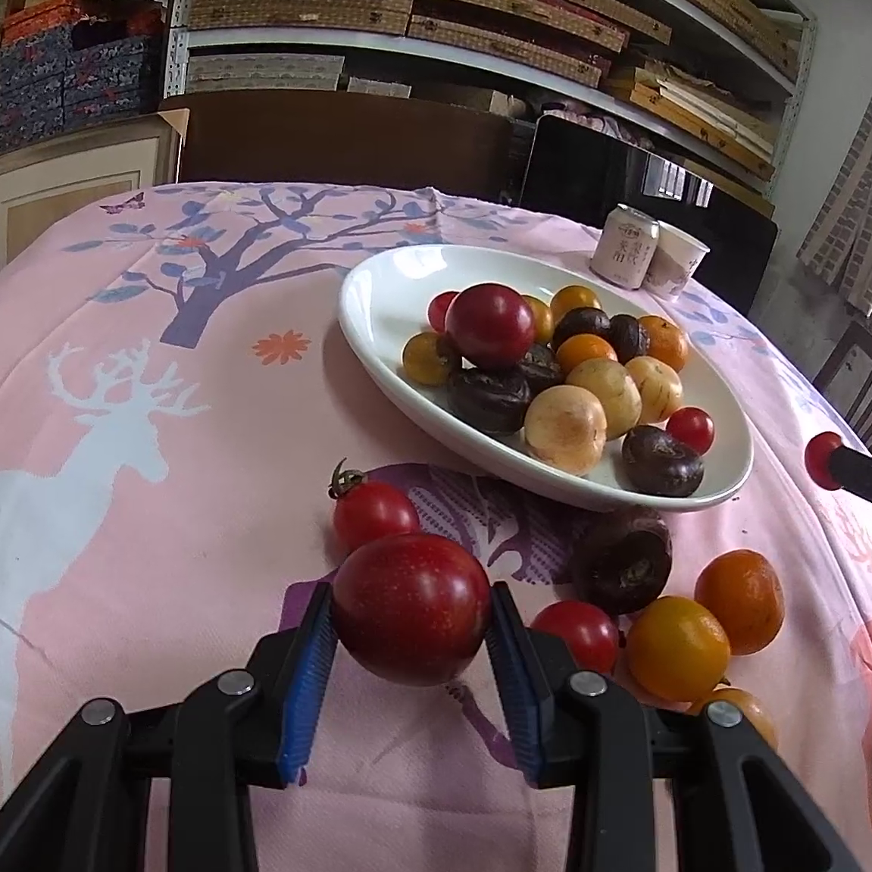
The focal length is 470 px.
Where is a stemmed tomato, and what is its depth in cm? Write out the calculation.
Location: (373, 509)
Endpoints: (333, 510), (399, 489)
Span in pixels = sqrt((399 - 333)**2 + (510 - 489)**2) = 69 px
Actual span ~ 2.3 cm
Depth = focal length * actual span / span in pixels = 470 * 2.3 / 69 = 15.7 cm
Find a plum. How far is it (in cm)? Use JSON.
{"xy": [411, 607], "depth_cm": 9.6}
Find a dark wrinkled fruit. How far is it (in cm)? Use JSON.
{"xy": [623, 562], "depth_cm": 15.3}
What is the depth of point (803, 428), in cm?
31.2
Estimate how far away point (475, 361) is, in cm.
20.4
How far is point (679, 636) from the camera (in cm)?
13.1
